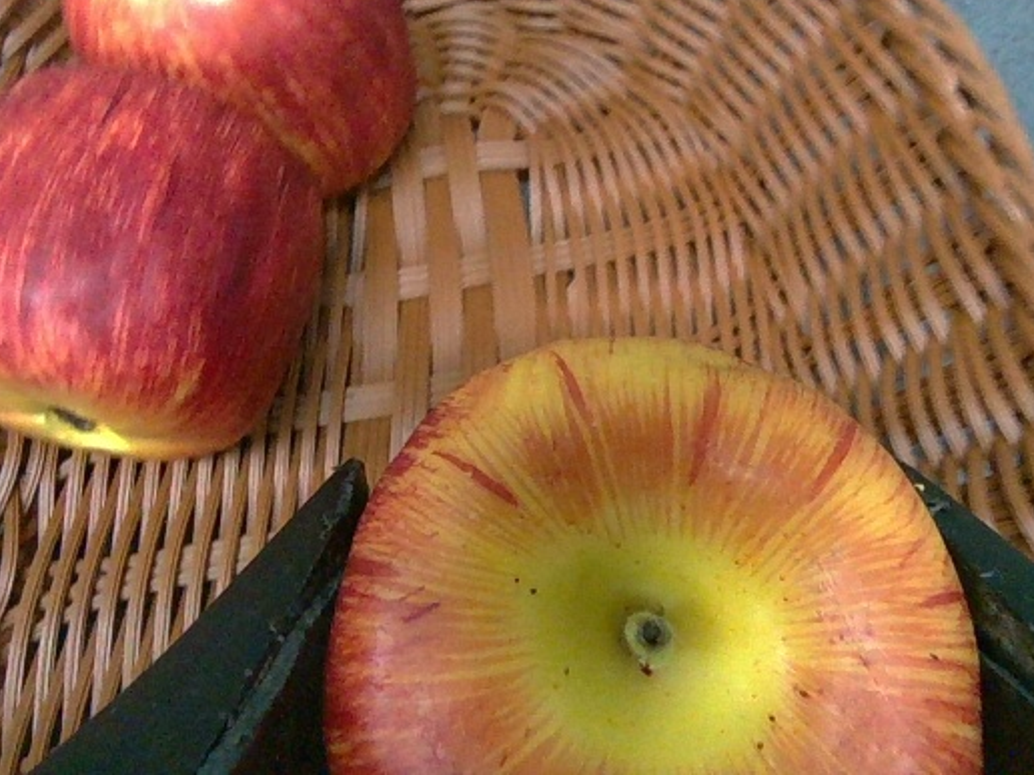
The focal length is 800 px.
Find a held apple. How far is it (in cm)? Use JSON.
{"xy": [650, 585], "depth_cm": 7.1}
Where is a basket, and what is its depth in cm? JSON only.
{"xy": [738, 155], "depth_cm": 20.7}
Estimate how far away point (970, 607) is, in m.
0.073
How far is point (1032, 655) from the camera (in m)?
0.067
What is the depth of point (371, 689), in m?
0.067
